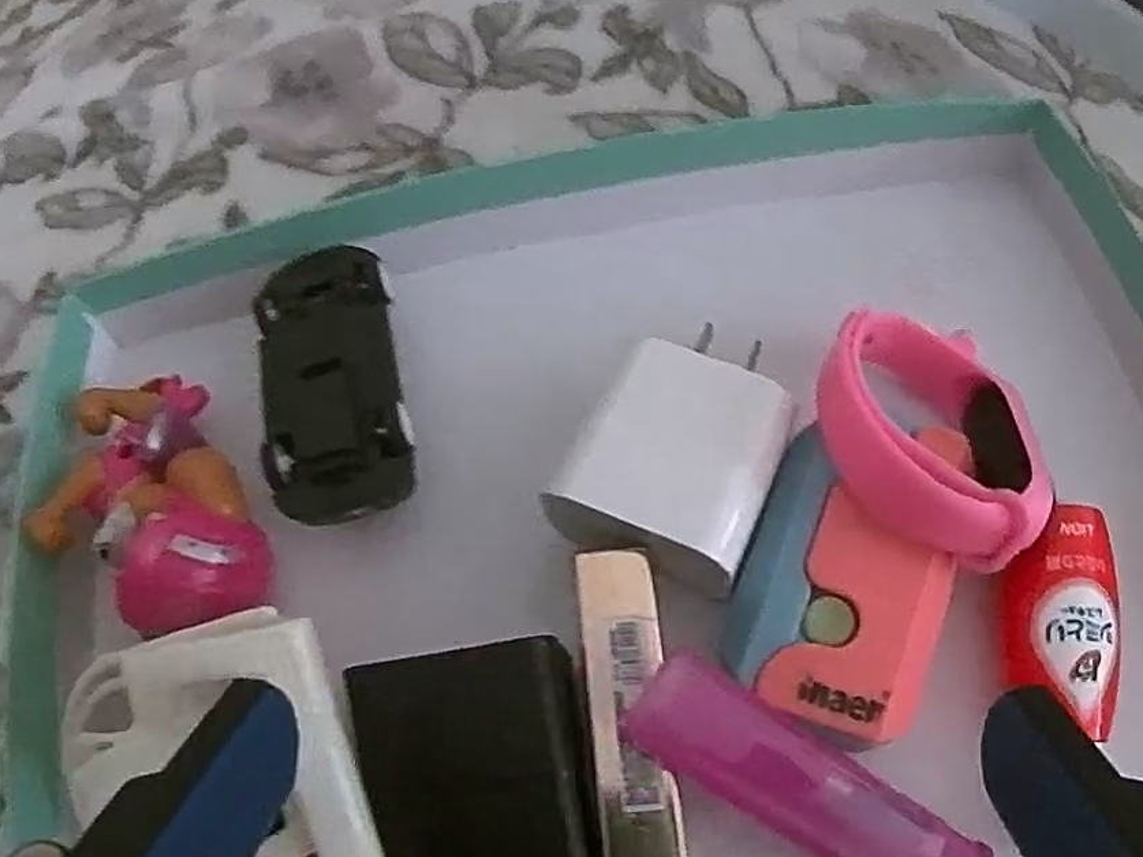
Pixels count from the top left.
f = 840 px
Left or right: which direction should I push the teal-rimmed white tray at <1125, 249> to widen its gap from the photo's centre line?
right
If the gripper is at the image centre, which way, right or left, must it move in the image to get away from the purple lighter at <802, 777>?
left
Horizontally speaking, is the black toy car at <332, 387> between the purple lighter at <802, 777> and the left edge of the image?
yes
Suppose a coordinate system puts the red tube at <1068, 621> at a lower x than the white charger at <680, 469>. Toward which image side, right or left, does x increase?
left
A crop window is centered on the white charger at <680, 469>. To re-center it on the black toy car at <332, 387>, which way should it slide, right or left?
left
